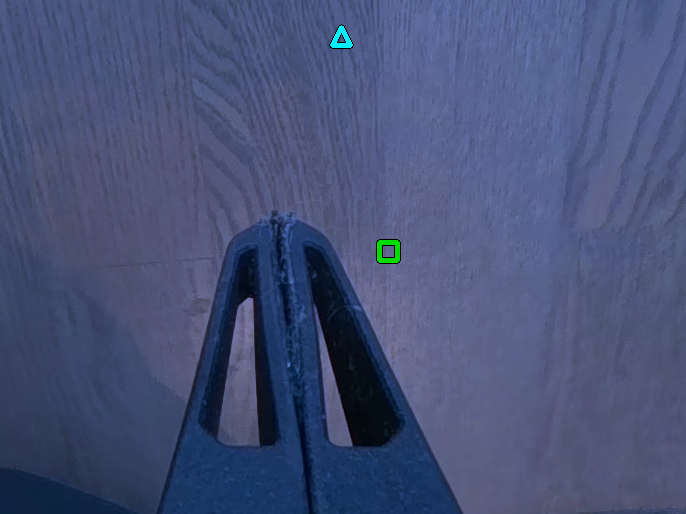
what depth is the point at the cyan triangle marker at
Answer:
418 mm
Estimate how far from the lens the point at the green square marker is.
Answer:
481 mm
